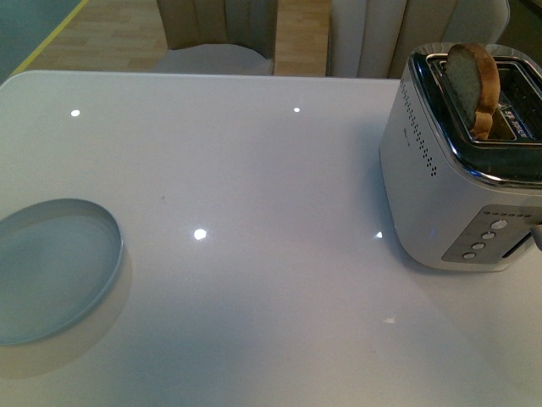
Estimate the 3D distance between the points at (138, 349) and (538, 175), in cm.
44.5
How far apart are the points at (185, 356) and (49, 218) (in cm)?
29.3
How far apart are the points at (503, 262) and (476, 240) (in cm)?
8.1
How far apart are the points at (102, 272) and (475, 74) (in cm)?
47.9
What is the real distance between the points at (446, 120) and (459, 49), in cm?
8.3
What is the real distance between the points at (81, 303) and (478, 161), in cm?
44.6
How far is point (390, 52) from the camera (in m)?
1.111
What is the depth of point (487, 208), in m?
0.315
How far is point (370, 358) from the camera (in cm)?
38.3
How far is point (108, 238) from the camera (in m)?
0.460
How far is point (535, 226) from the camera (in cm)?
32.2
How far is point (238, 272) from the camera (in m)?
0.437
